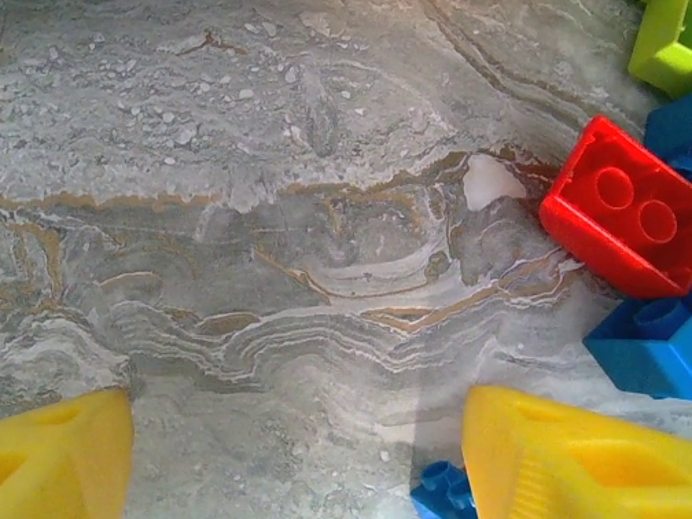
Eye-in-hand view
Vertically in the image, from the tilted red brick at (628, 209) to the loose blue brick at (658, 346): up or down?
Down.
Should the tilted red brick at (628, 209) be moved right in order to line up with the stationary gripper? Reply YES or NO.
NO.
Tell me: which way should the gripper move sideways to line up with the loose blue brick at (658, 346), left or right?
Right.
